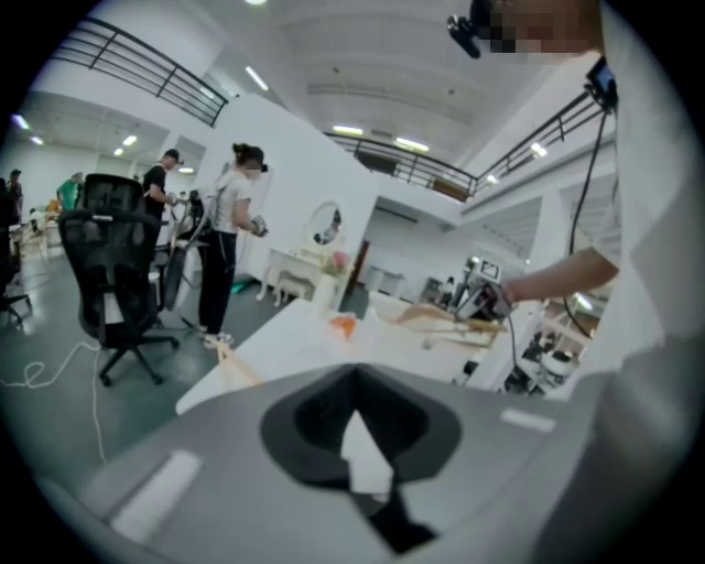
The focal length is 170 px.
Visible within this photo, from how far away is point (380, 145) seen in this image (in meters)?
3.23

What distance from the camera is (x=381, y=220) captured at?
14.063 ft

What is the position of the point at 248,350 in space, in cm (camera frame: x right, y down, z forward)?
(-30.2, 19.4, 40.7)

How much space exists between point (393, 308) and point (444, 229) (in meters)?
4.41

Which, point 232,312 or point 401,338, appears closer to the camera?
point 401,338

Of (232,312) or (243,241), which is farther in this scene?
(243,241)

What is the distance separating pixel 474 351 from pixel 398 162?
429.4cm

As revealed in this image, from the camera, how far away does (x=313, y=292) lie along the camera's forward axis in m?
2.17

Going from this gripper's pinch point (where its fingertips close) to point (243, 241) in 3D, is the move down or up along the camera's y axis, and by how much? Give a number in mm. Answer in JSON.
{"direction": "up", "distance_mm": 684}

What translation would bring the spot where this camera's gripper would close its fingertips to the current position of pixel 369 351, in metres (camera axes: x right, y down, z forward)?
(0.033, 0.133, 0.318)

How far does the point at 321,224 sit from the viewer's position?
223.2 centimetres

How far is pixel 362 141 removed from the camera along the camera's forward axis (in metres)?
3.26

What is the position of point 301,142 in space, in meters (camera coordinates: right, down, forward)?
(-0.804, -2.135, 2.008)

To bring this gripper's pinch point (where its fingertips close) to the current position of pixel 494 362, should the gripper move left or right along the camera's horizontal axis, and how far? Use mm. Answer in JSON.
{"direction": "right", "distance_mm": 1372}

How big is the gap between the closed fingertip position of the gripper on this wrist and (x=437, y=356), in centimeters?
41.0

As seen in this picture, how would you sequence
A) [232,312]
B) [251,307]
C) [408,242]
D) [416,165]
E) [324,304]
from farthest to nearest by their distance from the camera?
[408,242] > [416,165] > [251,307] > [232,312] > [324,304]

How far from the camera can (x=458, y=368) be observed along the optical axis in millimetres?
426

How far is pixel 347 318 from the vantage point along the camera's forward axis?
0.69m

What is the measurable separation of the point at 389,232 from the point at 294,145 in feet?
9.99

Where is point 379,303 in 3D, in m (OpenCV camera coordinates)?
(0.099, 0.080, 0.644)

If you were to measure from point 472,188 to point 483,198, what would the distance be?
1.46 metres

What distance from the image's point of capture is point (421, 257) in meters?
4.36

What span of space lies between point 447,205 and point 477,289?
142.61 inches

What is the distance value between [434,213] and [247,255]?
3649 mm

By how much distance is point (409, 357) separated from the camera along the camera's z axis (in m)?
0.42

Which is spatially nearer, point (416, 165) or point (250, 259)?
point (250, 259)

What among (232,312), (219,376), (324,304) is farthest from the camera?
(232,312)
